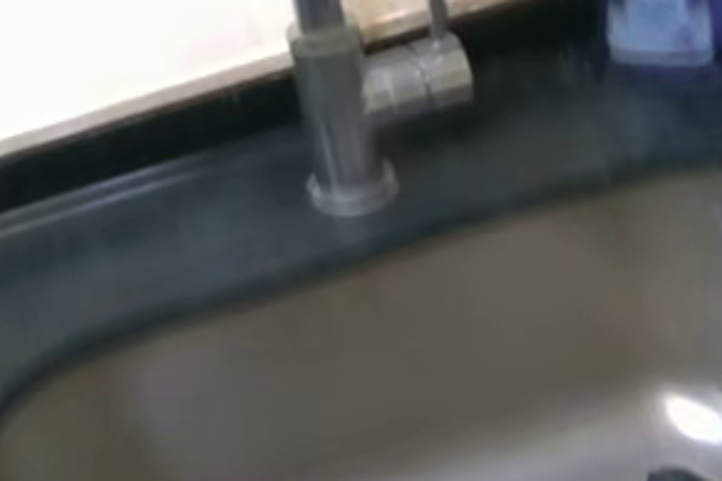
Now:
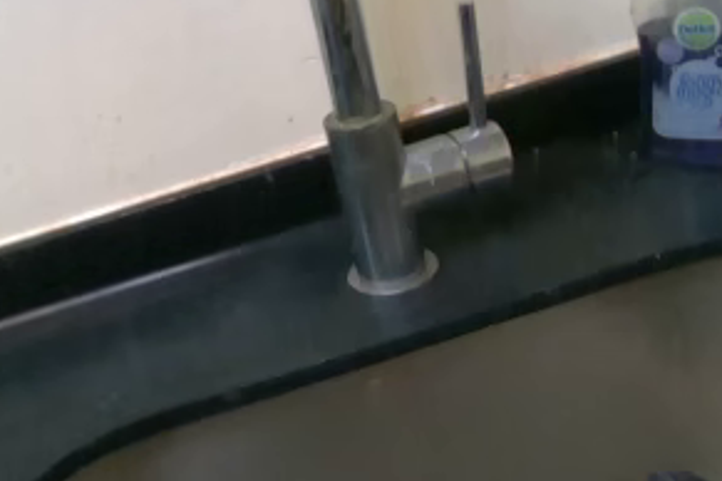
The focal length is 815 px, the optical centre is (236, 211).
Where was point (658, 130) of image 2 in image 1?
[613, 44]
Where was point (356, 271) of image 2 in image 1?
[315, 179]
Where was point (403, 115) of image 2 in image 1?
[366, 32]
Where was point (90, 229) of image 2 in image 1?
[55, 141]
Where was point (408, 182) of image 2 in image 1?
[368, 97]
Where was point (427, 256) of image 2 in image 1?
[385, 166]
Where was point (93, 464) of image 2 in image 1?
[64, 370]
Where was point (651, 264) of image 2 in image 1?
[597, 178]
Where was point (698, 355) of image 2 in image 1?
[636, 264]
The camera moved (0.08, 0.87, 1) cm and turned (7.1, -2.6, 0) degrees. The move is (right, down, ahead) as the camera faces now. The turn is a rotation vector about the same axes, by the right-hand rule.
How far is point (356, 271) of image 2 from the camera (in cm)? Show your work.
Match in image 1: (315, 179)
Lens distortion: small
Corrected for the turn = (315, 179) rotated by (-7.1, 2.6, 0) degrees = (353, 280)
Shift in y = 280 − 271 = 9 px, too small to triangulate
Depth ≈ 45.4 cm
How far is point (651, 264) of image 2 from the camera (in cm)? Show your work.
Match in image 1: (597, 178)
Lens distortion: small
Corrected for the turn = (597, 178) rotated by (-7.1, 2.6, 0) degrees = (643, 280)
Shift in y = 280 − 264 = 16 px
Pixels from centre = 280 − 211 = 69 px
Depth = (focal length × move down − pixels from centre × move ahead) / shift = (815 × 0.87 − 69 × 1) / 16 = (709.05 − 69) / 16 = 640.05 / 16 = 40.0 cm
